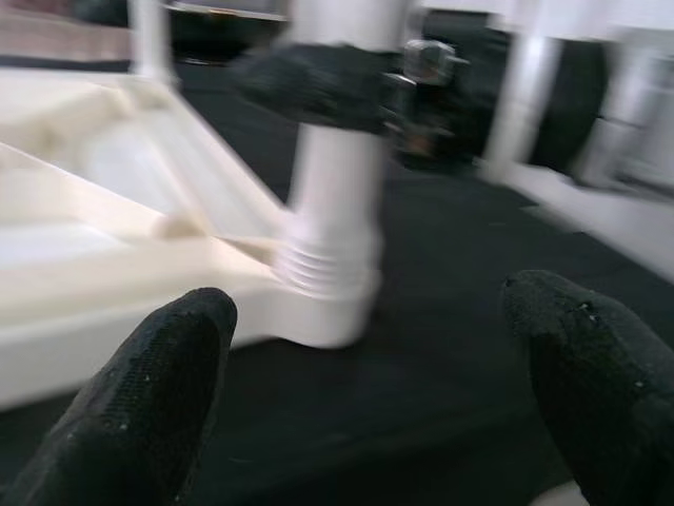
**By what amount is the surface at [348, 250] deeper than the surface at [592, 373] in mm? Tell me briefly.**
Something like 160 millimeters.

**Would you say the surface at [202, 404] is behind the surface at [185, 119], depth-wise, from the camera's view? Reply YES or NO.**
NO

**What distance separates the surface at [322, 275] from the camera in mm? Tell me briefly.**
Close to 232 millimeters.

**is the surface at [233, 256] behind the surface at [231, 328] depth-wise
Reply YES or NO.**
YES

